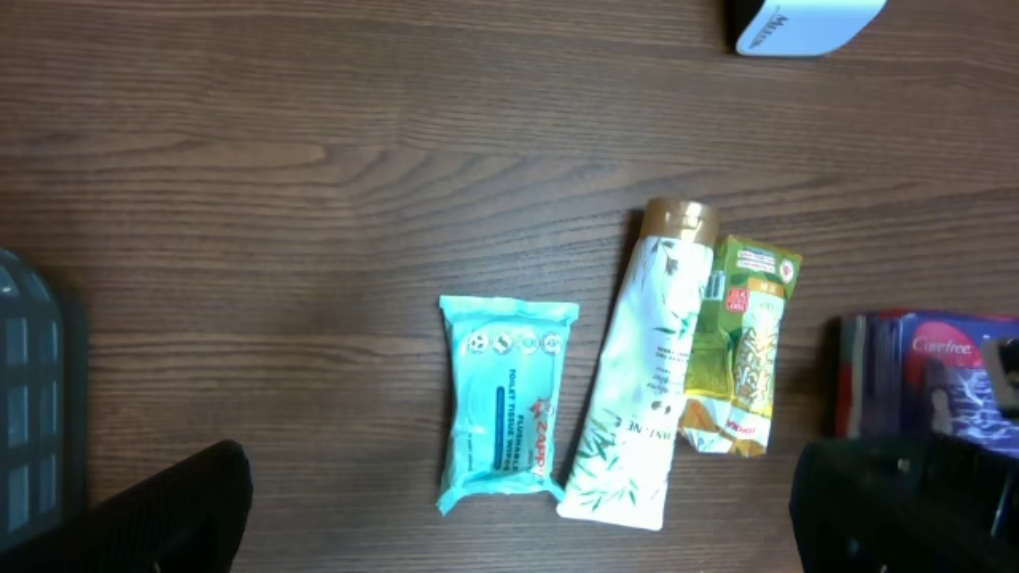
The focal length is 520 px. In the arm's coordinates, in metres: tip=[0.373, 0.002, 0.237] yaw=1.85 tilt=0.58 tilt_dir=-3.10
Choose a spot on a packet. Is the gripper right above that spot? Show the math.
Packet: at (507, 333)
Where the gripper would land: (454, 380)
Gap right in the image ≈ 0.031 m
Gap up in the image ≈ 0.030 m
Image right, in the arm's axes = (cos(yaw), sin(yaw)) = (cos(1.85), sin(1.85)) = (-0.276, 0.961)
Image up, in the arm's axes = (-sin(yaw), cos(yaw)) = (-0.961, -0.276)
Move = gap right × image right + gap up × image up = 0.031 × (-0.276, 0.961) + 0.030 × (-0.961, -0.276) = (-0.037, 0.022) m
New position = tip + move = (0.373, 0.002) + (-0.037, 0.022) = (0.336, 0.024) m
Length of the move = √((-0.037)² + 0.022²) = 0.043 m
Lined up (within 0.02 m)? 0.043 ≥ 0.02, so no
